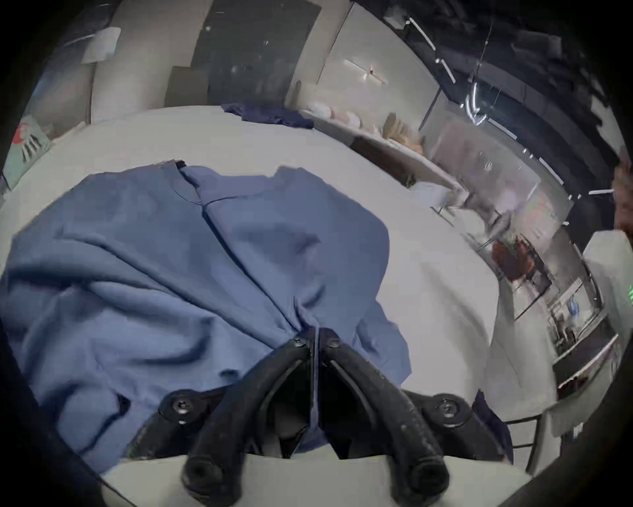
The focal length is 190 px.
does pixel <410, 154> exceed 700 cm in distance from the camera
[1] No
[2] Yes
1
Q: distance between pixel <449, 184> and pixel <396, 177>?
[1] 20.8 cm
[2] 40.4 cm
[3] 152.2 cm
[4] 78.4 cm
3
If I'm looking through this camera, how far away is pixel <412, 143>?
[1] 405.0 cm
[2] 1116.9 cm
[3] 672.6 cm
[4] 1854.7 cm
1
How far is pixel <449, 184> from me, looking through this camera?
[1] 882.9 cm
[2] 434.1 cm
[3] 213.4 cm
3
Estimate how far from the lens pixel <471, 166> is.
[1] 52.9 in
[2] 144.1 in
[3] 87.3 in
2
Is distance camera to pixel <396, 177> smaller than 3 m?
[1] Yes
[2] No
1
